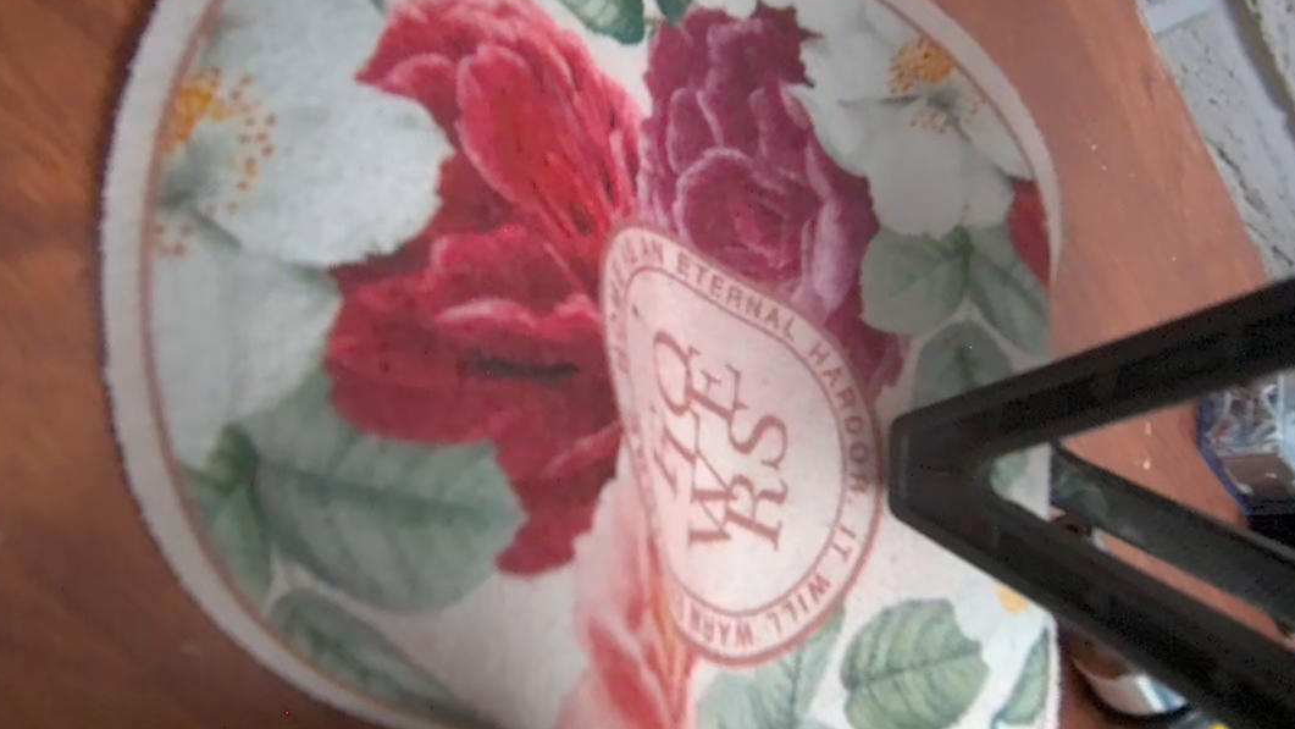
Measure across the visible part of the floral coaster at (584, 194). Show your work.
Actual size: about 16.0 cm
Opposite edges: (156, 8), (1055, 668)
Size in pixels = sqrt((1055 - 156)^2 + (668 - 8)^2) = 1115 px
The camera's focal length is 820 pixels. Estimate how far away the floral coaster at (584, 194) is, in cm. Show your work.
Distance = focal length * actual size / size in pixels = 820 * 16.0 / 1115 = 11.8 cm
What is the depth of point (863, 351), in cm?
14.0
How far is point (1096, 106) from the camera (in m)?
0.258
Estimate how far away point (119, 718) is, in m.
0.076
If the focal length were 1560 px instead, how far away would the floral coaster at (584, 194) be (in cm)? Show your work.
Distance = focal length * actual size / size in pixels = 1560 * 16.0 / 1115 = 22.4 cm
